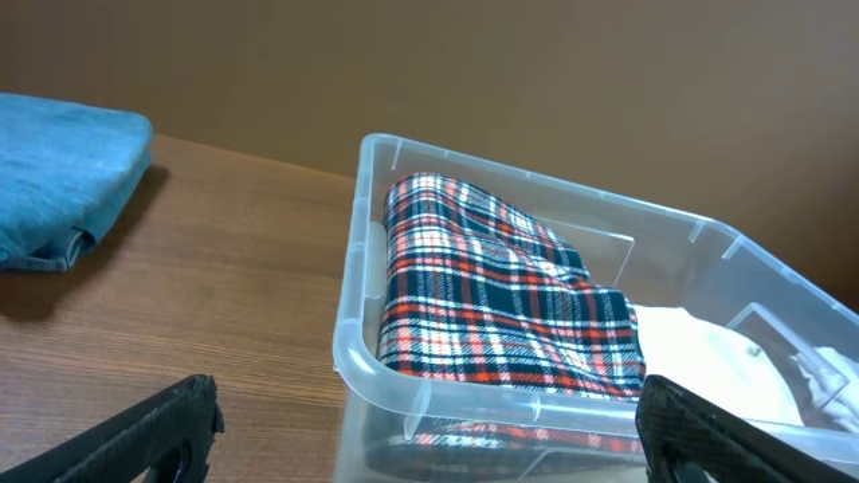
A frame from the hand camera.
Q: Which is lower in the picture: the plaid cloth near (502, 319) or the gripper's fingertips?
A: the gripper's fingertips
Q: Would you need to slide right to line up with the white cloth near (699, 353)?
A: yes
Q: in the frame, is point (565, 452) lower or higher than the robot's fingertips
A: lower
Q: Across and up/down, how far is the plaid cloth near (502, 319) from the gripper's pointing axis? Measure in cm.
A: 4.0 centimeters to the right, 7.6 centimeters down
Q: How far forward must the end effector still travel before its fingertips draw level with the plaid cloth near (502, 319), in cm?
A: 13.3 centimeters
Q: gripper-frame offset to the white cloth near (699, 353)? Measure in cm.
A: 21.6 centimeters to the right, 16.2 centimeters down, 20.4 centimeters forward
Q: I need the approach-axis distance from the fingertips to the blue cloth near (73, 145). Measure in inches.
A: 12.1 inches
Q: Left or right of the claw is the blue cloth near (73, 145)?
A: left
